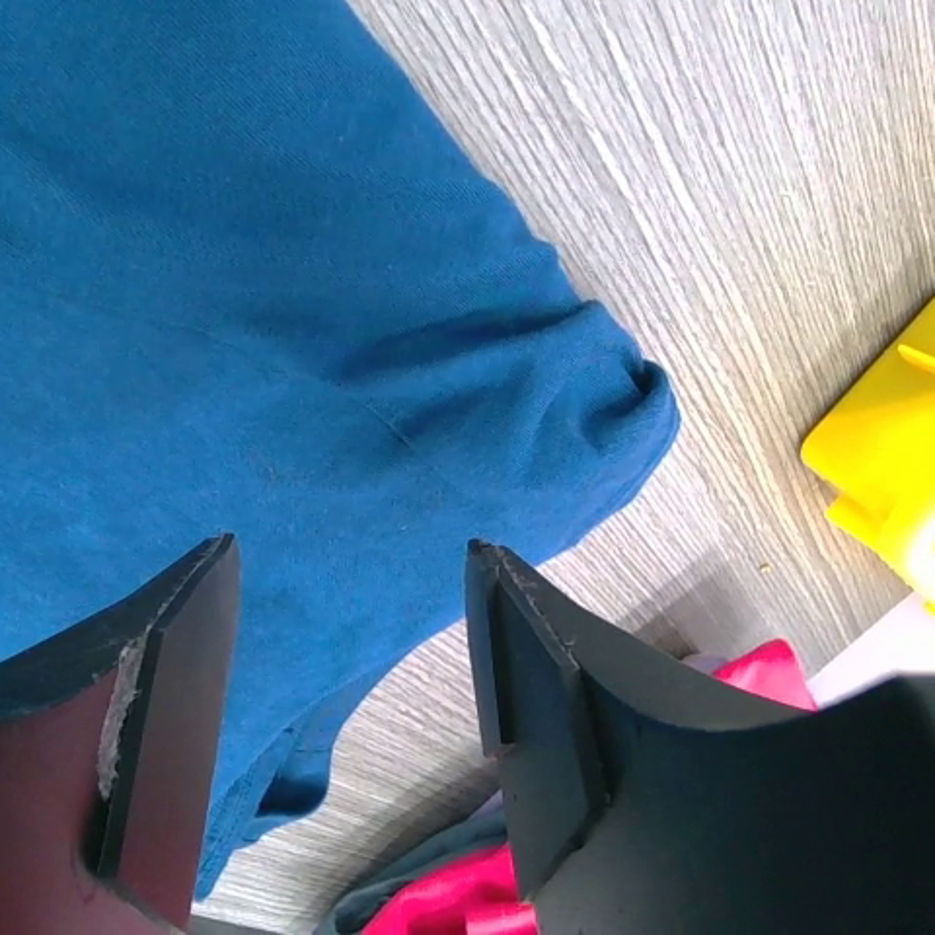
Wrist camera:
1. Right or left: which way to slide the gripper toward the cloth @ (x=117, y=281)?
Aligning the TCP with the cloth @ (x=117, y=281) requires a shift to the left.
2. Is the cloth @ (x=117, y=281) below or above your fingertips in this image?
The cloth @ (x=117, y=281) appears above the fingertips in the image.
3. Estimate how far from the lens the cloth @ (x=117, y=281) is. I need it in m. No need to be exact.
The cloth @ (x=117, y=281) appears at a camera distance of 0.15 m.
